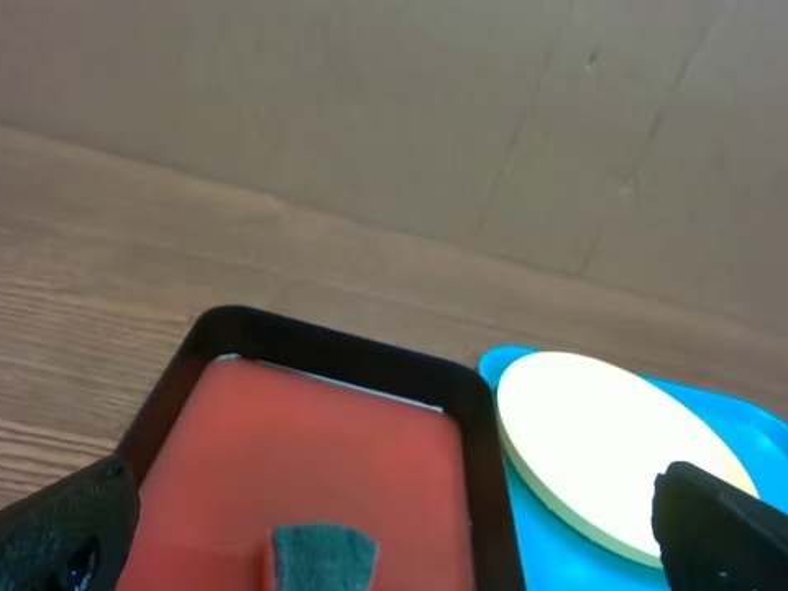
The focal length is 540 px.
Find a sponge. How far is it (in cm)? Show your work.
Pixel: (320, 555)
Edges: (274, 557), (375, 557)
Size in pixels = 375 - 274 = 101 px
Actual size ~ 4.2 cm
Distance from the camera = focal length * actual size / size in pixels = 540 * 4.2 / 101 = 22.5 cm
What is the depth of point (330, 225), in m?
0.562
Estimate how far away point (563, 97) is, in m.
0.548
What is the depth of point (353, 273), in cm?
49.3
